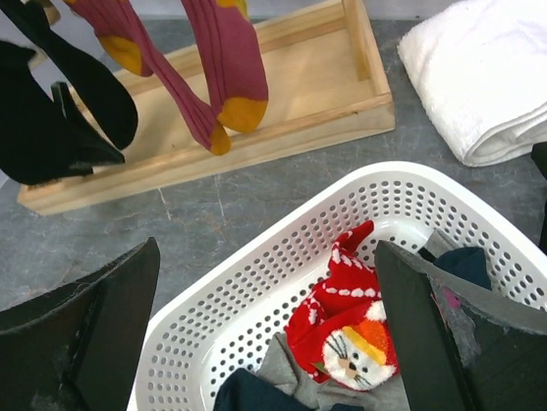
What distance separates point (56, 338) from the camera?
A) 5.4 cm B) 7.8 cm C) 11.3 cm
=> B
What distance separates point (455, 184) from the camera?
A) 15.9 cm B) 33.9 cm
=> B
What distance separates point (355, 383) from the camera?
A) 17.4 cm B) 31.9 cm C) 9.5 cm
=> B
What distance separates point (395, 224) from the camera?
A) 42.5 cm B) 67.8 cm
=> A
